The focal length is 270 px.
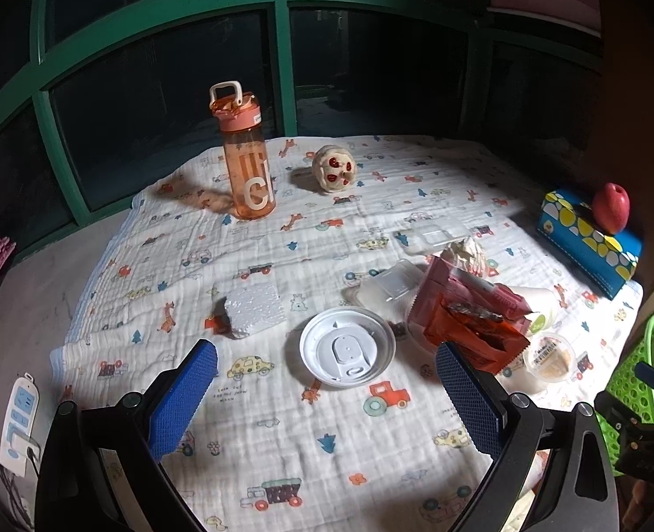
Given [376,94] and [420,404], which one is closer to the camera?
[420,404]

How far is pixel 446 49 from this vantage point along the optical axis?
21.72 inches

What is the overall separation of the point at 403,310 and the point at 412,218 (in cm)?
19.8

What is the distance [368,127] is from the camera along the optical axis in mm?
680

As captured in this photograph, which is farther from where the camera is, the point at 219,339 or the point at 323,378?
the point at 219,339

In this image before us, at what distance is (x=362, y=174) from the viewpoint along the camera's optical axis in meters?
0.570

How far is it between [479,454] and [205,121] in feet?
2.479

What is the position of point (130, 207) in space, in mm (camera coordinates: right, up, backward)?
(-497, 147, -543)

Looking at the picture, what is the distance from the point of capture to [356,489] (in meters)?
0.171

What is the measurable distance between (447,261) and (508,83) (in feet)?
2.515

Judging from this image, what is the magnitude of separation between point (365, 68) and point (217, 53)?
0.365 metres

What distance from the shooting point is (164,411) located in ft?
0.211

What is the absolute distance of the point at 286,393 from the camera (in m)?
0.242

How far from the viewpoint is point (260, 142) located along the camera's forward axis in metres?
0.387

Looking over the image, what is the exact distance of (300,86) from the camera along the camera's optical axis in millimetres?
547

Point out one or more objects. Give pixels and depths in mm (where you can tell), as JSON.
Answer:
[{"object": "crumpled paper ball", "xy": [468, 253], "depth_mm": 264}, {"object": "red apple", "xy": [611, 208]}, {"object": "white foam block", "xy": [254, 309], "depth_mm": 287}, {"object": "small jelly cup", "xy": [549, 362], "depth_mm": 201}, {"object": "blue tissue box", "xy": [589, 241]}, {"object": "orange water bottle", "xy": [248, 157]}]

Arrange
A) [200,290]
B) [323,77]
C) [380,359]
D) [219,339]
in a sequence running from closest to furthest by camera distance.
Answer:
[380,359] < [219,339] < [200,290] < [323,77]

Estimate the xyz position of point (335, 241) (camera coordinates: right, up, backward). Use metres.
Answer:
(0.013, 0.036, -0.405)
